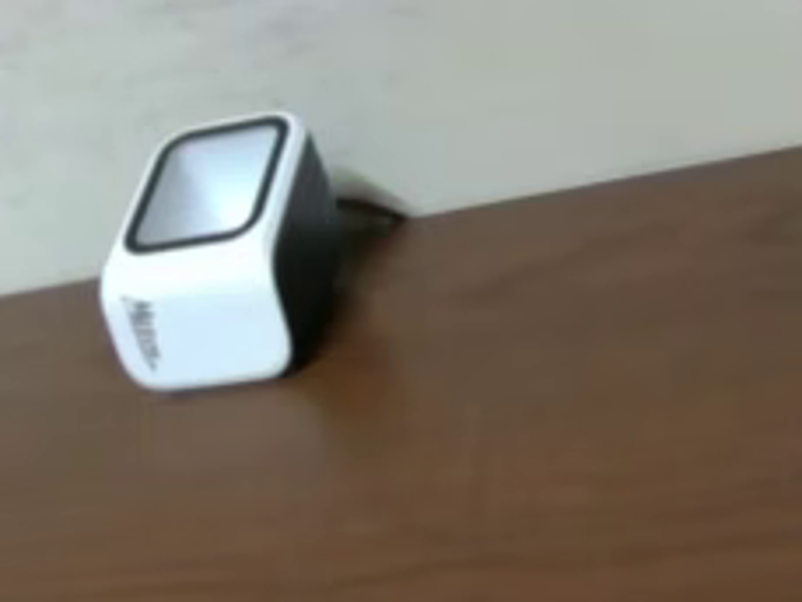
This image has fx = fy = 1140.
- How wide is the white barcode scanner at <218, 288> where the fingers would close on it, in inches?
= 4.6
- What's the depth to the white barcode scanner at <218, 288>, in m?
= 0.495
